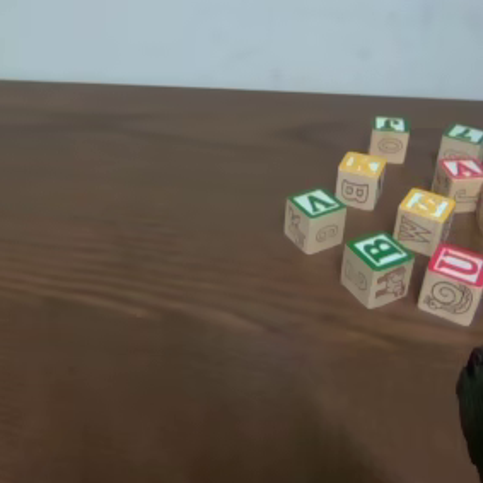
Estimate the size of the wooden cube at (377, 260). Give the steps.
Actual size ≈ 4.3 cm
Edge pixels: (377, 234), (377, 306)
Size in pixels = 306 − 234 = 72 px
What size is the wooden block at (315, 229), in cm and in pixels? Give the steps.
Actual size ≈ 4.2 cm
Edge pixels: (315, 190), (315, 251)
Size in pixels = 251 − 190 = 61 px
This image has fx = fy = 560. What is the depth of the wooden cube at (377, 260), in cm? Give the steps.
Depth = focal length × actual size / size in pixels = 560 × 4.3 / 72 = 33.4 cm
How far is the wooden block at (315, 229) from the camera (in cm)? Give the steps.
Depth = focal length × actual size / size in pixels = 560 × 4.2 / 61 = 38.6 cm
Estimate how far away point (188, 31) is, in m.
0.601
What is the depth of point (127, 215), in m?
0.422
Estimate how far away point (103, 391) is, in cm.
28.8
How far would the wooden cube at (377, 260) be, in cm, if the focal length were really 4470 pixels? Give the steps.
Depth = focal length × actual size / size in pixels = 4470 × 4.3 / 72 = 267.0 cm
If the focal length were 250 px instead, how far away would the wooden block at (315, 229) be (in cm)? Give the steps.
Depth = focal length × actual size / size in pixels = 250 × 4.2 / 61 = 17.2 cm
